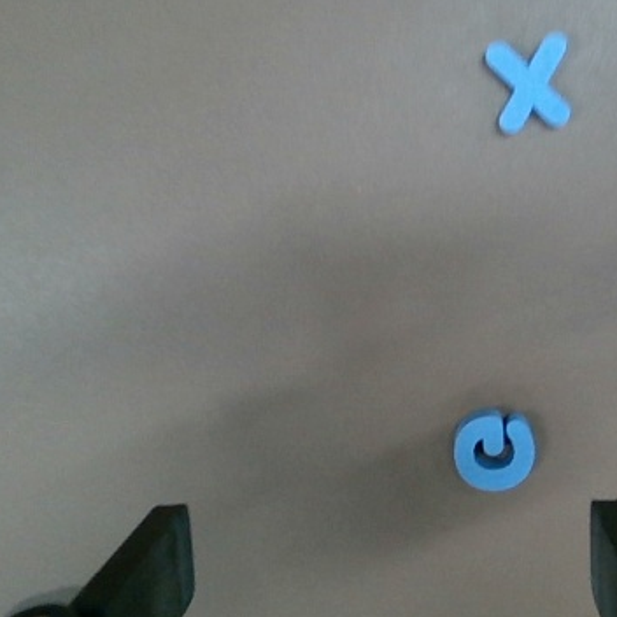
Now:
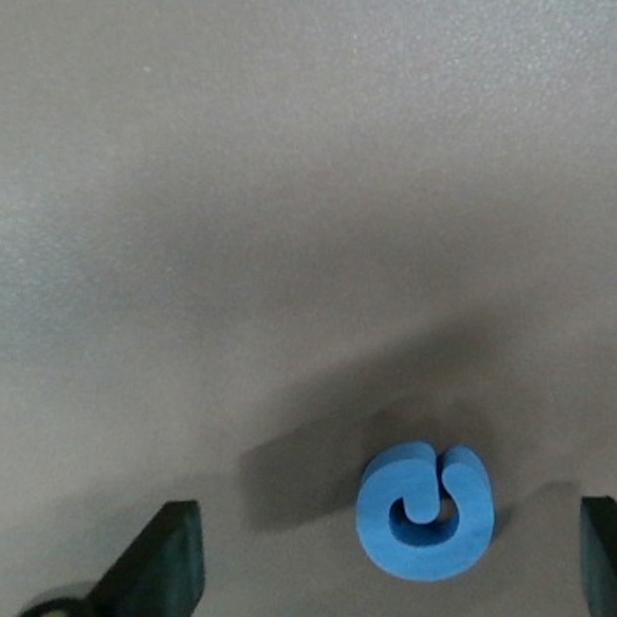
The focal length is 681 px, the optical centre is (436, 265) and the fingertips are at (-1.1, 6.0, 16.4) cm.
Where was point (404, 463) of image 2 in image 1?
[484, 419]
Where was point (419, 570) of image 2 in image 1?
[488, 483]
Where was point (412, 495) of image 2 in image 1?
[488, 438]
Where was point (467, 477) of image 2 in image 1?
[521, 430]
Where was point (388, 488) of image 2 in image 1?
[474, 433]
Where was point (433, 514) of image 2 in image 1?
[499, 451]
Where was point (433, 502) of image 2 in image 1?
[500, 443]
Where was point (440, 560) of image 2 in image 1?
[501, 478]
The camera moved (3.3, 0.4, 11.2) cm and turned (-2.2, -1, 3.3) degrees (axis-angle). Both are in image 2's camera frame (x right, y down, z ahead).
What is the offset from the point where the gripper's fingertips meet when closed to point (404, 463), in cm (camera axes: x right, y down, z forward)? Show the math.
In image 1: (484, 419)
Lens distortion: small
With the camera's turn undone = (484, 419) rotated by (2.2, 1, -3.3) degrees = (504, 389)
Shift in x = 504 − 404 = 100 px
Pixels from centre = 504 − 436 = 68 px
Depth = (focal length × move right − pixels from centre × move ahead) / shift = (681 × 3.3 − 68 × 11.2) / 100 = (2247.3 − 761.6) / 100 = 1485.7 / 100 = 14.9 cm
Right of the camera = (x − centre x) × depth / focal length = (404 − 436) × 14.9 / 681 = -0.7 cm
Down from the camera = (y − centre y) × depth / focal length = (463 − 265) × 14.9 / 681 = 4.3 cm
Offset = (right, down, depth) − fingertips = (-0.7, 4.3, 14.9) − (-1.1, 6.0, 16.4) = (0.4, -1.7, -1.5) cm
Between the fingers? maybe
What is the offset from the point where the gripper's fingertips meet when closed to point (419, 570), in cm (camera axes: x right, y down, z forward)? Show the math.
In image 1: (488, 483)
Lens distortion: small
With the camera's turn undone = (488, 483) rotated by (2.2, 1, -3.3) degrees = (511, 451)
Shift in y = 451 − 570 = -119 px
Pixels from centre = 451 − 265 = 186 px
Depth = (focal length × move down − pixels from centre × move ahead) / shift = (681 × 0.4 − 186 × 11.2) / (-119) = (272.4 − 2083.2) / (-119) = -1810.8 / (-119) = 15.2 cm
Right of the camera = (x − centre x) × depth / focal length = (419 − 436) × 15.2 / 681 = -0.4 cm
Down from the camera = (y − centre y) × depth / focal length = (570 − 265) × 15.2 / 681 = 6.8 cm
Offset = (right, down, depth) − fingertips = (-0.4, 6.8, 15.2) − (-1.1, 6.0, 16.4) = (0.7, 0.8, -1.2) cm
Between the fingers? yes
